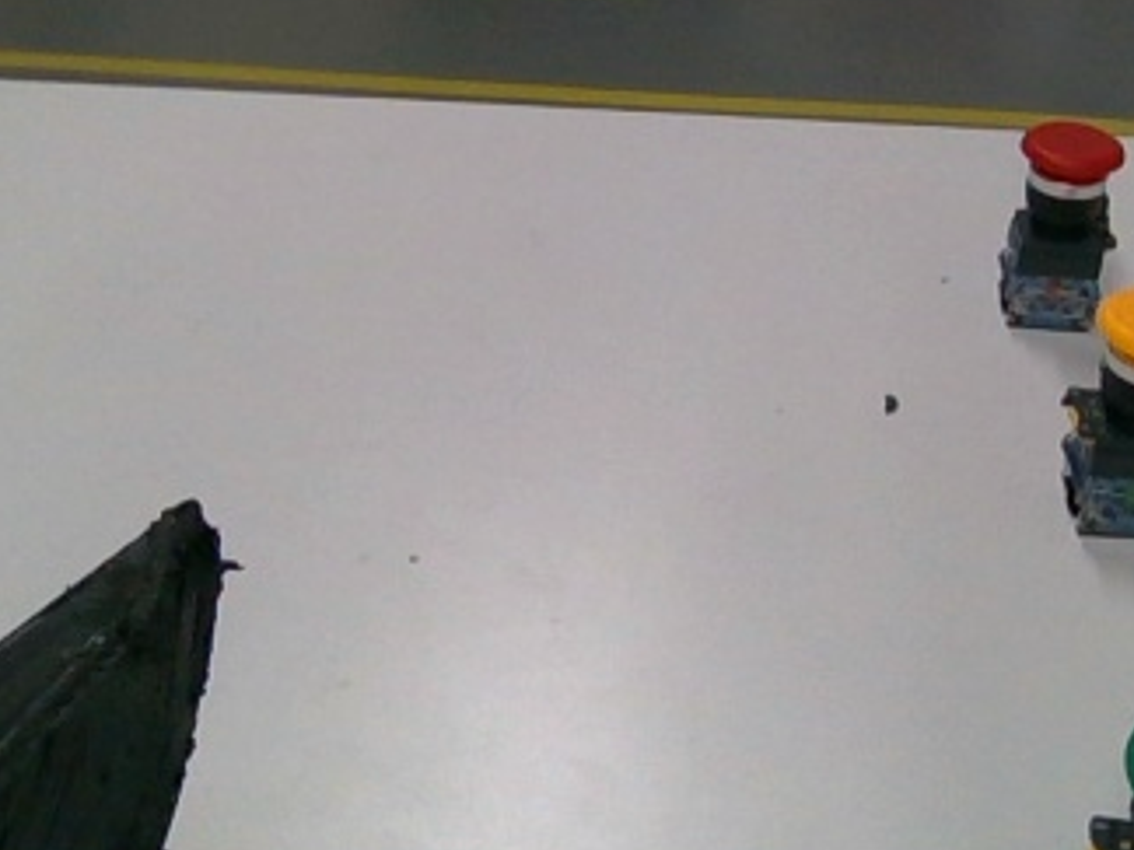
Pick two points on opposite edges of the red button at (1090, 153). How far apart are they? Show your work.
Physical size ≈ 3.5 cm
Edge pixels: (1027, 153), (1125, 153)
Size in pixels = 1125 − 1027 = 98 px
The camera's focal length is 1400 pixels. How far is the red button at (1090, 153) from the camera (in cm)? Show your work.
Depth = focal length × physical size / size in pixels = 1400 × 3.5 / 98 = 50.0 cm
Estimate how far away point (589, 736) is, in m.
0.368
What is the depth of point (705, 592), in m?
0.413
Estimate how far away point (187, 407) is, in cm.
48.7
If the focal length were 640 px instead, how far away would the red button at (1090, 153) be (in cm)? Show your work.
Depth = focal length × physical size / size in pixels = 640 × 3.5 / 98 = 22.9 cm
